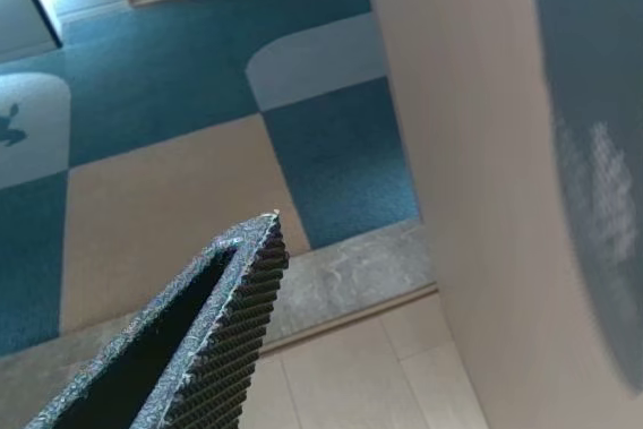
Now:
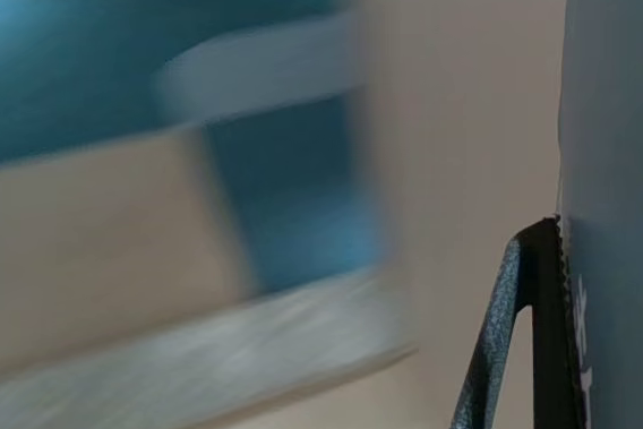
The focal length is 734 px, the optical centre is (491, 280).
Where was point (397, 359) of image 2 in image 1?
[435, 289]
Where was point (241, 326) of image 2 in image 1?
[306, 269]
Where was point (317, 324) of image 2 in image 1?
[368, 264]
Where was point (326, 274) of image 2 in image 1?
[378, 224]
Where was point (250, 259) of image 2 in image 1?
[315, 215]
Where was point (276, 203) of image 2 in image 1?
[338, 168]
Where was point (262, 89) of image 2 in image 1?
[328, 73]
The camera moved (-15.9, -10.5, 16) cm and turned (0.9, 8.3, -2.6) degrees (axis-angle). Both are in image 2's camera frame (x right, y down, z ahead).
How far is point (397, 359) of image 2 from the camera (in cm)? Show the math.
Same point in image 1: (435, 289)
Lens distortion: small
Corrected for the turn = (435, 289) rotated by (-0.9, -8.3, 2.6) degrees = (325, 296)
Shift in x = 325 - 397 = -72 px
Pixels from centre = 325 - 491 = -166 px
Depth = (focal length × move right - pixels from centre × move ahead) / shift = (734 × (-15.9) - (-166) × 16) / (-72) = (-11670.6 - (-2656)) / (-72) = -9014.6 / (-72) = 125.2 cm
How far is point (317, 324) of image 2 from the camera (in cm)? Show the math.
Same point in image 1: (368, 264)
Lens distortion: small
Corrected for the turn = (368, 264) rotated by (-0.9, -8.3, 2.6) degrees = (256, 267)
Shift in x = 256 - 317 = -61 px
Pixels from centre = 256 - 491 = -235 px
Depth = (focal length × move right - pixels from centre × move ahead) / shift = (734 × (-15.9) - (-235) × 16) / (-61) = (-11670.6 - (-3760)) / (-61) = -7910.6 / (-61) = 129.7 cm
